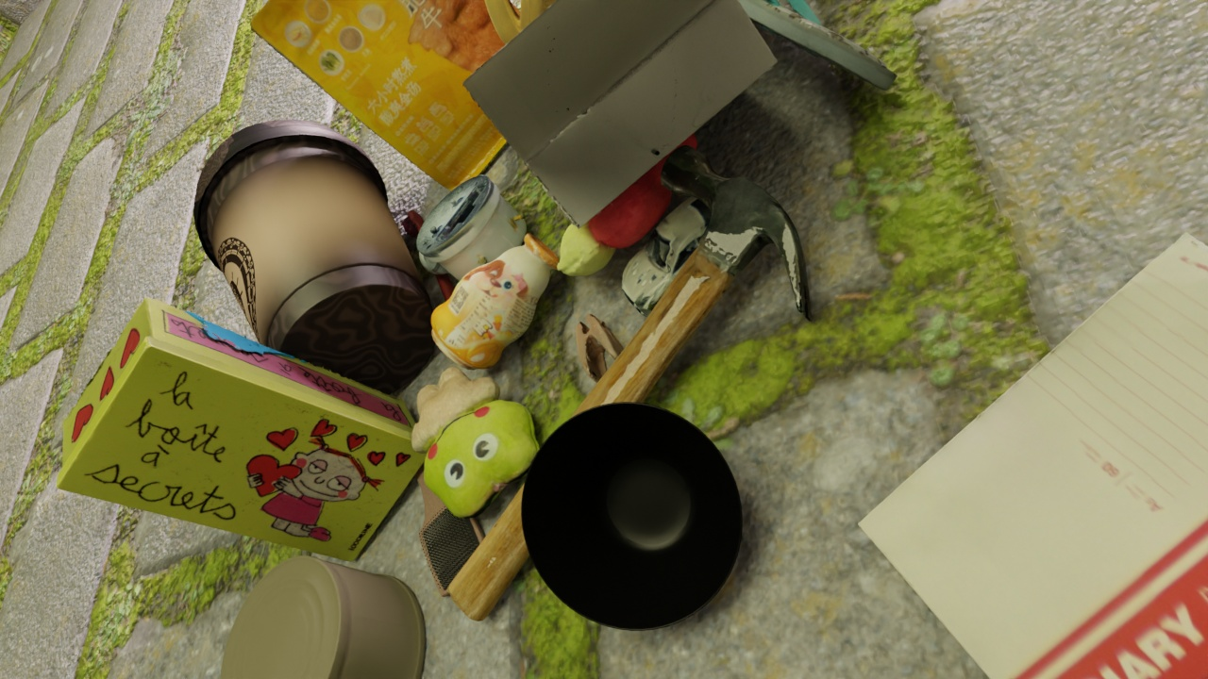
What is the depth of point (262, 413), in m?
0.58
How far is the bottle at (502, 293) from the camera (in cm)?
65.7
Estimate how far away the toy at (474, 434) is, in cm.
62.5
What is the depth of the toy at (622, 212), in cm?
61.2
